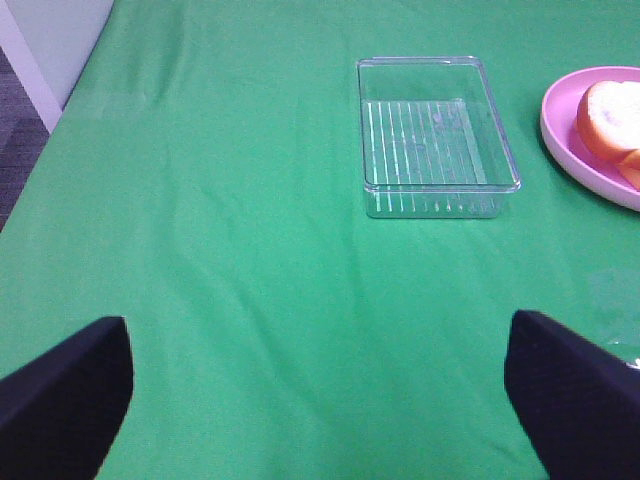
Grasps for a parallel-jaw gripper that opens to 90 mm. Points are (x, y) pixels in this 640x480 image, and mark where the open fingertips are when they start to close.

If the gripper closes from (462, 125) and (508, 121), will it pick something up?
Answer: Yes

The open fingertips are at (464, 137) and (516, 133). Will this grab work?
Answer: Yes

